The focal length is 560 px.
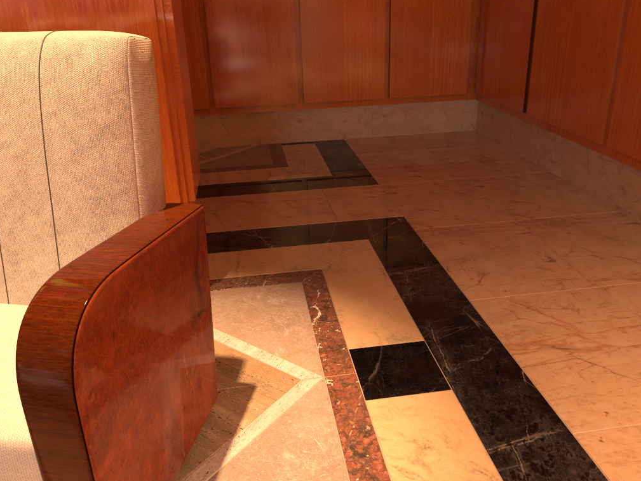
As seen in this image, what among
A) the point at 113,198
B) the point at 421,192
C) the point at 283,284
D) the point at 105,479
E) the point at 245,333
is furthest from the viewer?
the point at 421,192

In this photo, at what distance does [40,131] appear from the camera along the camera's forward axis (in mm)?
1193

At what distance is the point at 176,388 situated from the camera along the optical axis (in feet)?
4.07

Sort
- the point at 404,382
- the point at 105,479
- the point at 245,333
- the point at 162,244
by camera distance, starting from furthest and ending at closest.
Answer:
1. the point at 245,333
2. the point at 404,382
3. the point at 162,244
4. the point at 105,479

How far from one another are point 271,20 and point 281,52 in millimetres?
219

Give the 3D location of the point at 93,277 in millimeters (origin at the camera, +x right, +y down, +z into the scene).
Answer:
(-380, 62, 945)

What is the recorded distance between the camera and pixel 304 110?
4.06m

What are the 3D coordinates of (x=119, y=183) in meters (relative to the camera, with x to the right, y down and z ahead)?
(-0.43, -0.12, 1.22)

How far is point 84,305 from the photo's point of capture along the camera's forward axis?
2.94ft

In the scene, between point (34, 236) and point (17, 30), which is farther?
point (17, 30)

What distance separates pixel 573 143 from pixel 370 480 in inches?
95.0

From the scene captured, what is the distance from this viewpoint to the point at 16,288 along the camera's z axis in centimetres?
131

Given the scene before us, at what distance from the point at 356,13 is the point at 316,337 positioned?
107 inches

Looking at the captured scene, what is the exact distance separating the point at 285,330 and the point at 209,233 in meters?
0.92

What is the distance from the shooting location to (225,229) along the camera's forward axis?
2667 millimetres

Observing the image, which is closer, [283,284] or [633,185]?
[283,284]

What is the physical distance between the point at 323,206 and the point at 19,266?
1.77 m

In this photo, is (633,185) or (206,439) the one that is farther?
(633,185)

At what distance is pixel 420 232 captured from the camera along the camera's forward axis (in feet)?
8.40

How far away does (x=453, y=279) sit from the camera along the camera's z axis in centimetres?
215

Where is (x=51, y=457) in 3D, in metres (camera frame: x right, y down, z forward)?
(-0.44, 0.36, 0.94)

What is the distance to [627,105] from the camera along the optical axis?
2.51 meters

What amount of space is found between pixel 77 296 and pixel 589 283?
5.95ft
